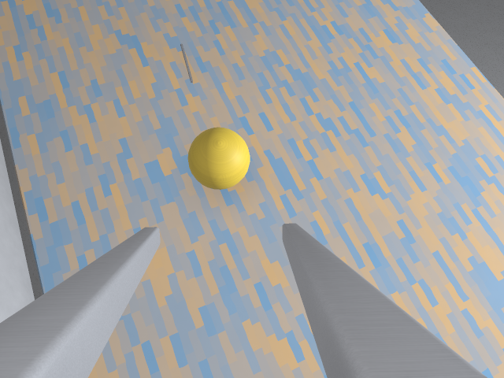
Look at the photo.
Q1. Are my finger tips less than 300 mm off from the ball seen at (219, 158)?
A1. yes

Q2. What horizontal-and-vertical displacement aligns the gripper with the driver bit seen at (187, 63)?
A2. left: 59 mm, then up: 126 mm

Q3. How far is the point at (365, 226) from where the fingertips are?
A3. ~256 mm

